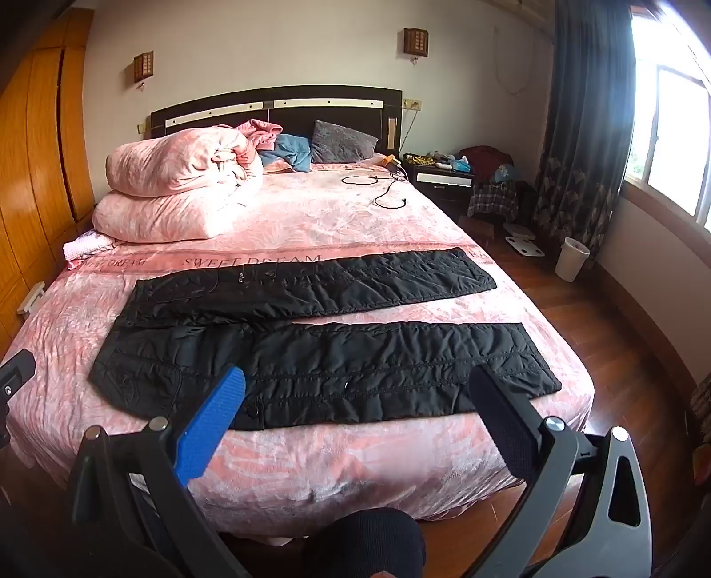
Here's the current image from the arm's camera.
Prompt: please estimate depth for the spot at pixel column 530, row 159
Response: 210.0 cm

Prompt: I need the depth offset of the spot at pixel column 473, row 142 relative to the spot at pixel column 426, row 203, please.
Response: 78.5 cm

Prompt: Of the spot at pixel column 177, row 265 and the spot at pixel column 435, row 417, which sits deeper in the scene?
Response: the spot at pixel column 177, row 265

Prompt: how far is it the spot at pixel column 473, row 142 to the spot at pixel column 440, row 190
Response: 70.6 cm

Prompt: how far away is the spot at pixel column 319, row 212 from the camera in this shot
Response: 98.7 cm

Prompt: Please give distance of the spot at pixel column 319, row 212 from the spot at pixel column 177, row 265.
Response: 54.4 cm

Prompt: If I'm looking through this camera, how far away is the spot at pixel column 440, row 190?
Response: 184.6 cm

